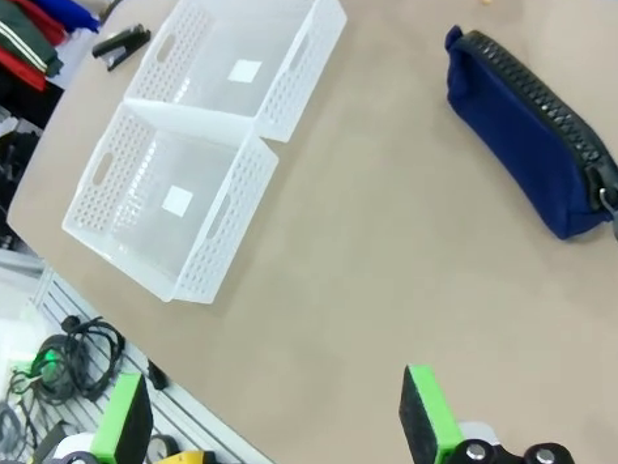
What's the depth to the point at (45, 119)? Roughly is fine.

The camera is 1850 millimetres from the point at (45, 119).

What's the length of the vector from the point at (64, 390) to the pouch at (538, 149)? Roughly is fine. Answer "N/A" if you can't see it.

They're about 889 millimetres apart.

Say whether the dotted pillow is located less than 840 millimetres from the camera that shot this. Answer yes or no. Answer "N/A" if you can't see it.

N/A

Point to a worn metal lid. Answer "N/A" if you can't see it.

N/A

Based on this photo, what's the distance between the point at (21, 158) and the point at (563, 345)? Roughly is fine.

Around 3587 millimetres.

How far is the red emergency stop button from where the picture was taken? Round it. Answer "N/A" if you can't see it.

N/A

